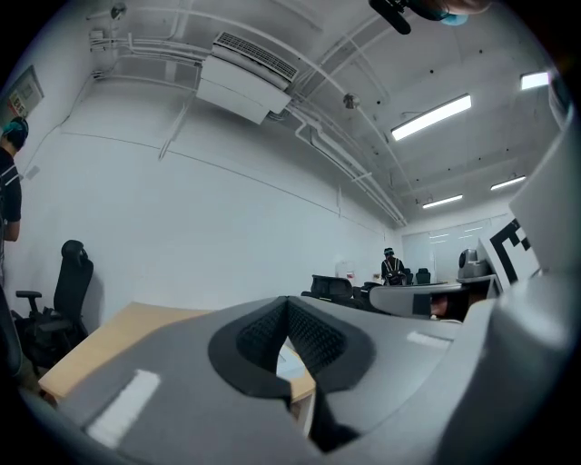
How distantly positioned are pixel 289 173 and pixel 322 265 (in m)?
1.37

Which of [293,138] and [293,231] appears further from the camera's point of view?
[293,138]

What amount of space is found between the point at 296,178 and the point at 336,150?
0.69m

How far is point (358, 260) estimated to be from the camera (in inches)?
98.25

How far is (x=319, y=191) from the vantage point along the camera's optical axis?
7.000 feet

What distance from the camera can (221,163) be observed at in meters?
1.26

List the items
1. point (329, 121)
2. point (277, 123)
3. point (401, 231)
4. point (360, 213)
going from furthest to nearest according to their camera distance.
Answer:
1. point (401, 231)
2. point (360, 213)
3. point (277, 123)
4. point (329, 121)

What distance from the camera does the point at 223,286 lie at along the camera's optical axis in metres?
1.10

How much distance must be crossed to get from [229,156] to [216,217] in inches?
28.04

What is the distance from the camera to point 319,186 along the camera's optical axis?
2.15m

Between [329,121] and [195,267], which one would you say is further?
[329,121]

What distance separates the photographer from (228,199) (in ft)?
4.14

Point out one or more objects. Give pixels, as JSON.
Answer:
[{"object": "table", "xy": [110, 331]}]

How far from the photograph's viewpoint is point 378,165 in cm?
310.7

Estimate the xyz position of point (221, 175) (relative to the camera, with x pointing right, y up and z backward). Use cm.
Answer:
(-68.4, 55.1, -124.8)

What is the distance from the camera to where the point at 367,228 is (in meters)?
3.01

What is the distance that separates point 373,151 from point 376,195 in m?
1.14

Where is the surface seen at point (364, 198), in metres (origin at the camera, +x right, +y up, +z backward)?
(1.963, 0.827, -3.248)
